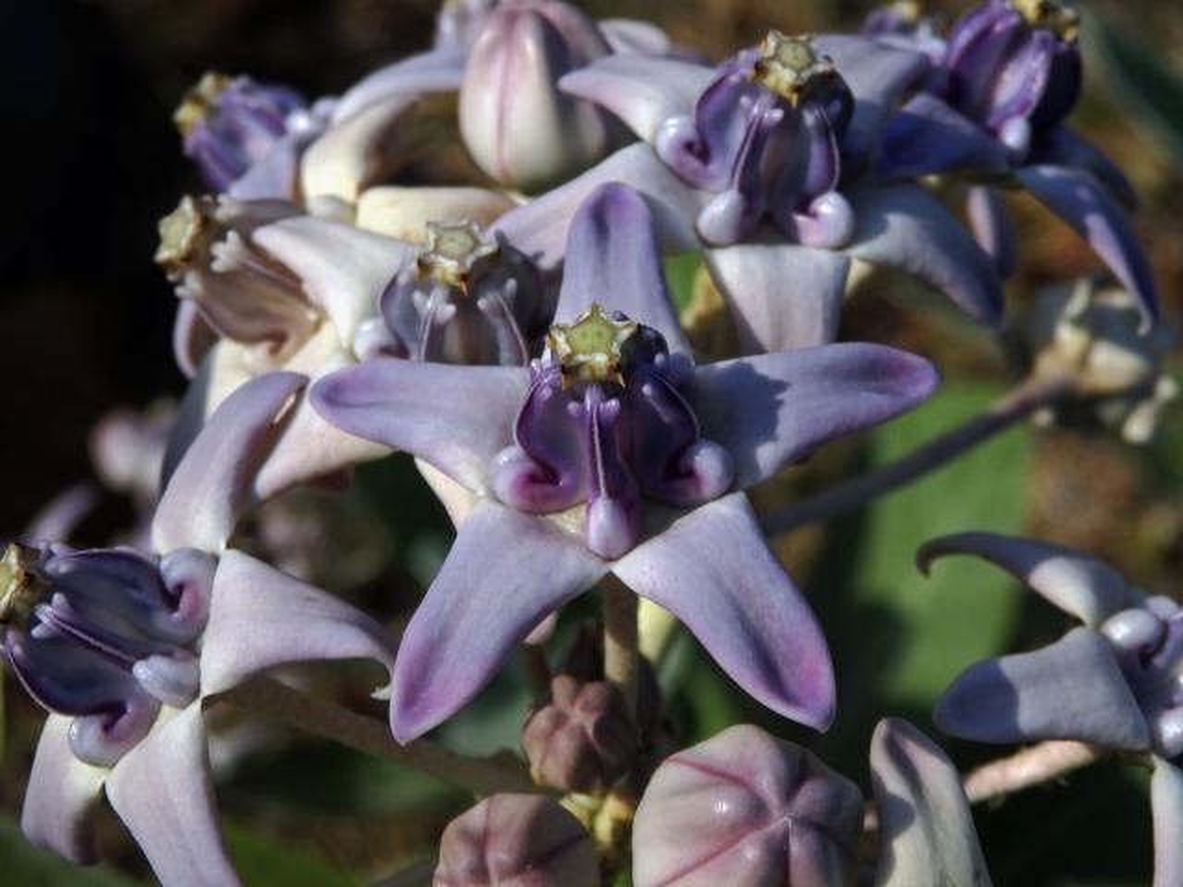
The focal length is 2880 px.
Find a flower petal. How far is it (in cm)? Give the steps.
Position in the image: (803, 400)
Opposite edges: (703, 424), (934, 370)
Size in pixels = sqrt((934 - 703)**2 + (424 - 370)**2) = 237 px
Actual size ~ 1.6 cm
Depth = focal length * actual size / size in pixels = 2880 * 1.6 / 237 = 19.4 cm
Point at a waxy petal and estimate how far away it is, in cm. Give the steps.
Position in the image: (738, 607)
Opposite edges: (670, 527), (832, 719)
Size in pixels = sqrt((832 - 670)**2 + (719 - 527)**2) = 251 px
Actual size ~ 1.6 cm
Depth = focal length * actual size / size in pixels = 2880 * 1.6 / 251 = 18.4 cm
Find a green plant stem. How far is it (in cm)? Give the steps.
Position in the image: (923, 457)
Opposite edges: (771, 534), (1071, 383)
Size in pixels = sqrt((1071 - 771)**2 + (534 - 383)**2) = 336 px
Actual size ~ 2.7 cm
Depth = focal length * actual size / size in pixels = 2880 * 2.7 / 336 = 23.1 cm
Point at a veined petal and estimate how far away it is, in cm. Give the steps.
Position in the image: (483, 610)
Opposite edges: (390, 725), (551, 527)
Size in pixels = sqrt((551 - 390)**2 + (725 - 527)**2) = 255 px
Actual size ~ 1.6 cm
Depth = focal length * actual size / size in pixels = 2880 * 1.6 / 255 = 18.1 cm
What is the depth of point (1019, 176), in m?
0.220
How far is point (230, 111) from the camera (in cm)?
23.6
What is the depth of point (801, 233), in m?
0.206
